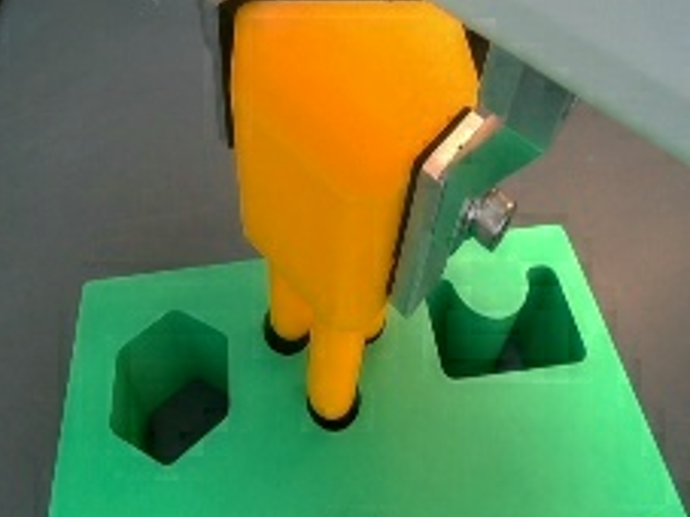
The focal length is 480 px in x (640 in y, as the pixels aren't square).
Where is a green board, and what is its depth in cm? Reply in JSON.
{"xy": [533, 515], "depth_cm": 16.7}
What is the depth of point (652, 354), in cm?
25.0
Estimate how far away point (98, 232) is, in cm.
29.7
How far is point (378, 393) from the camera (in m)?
0.19
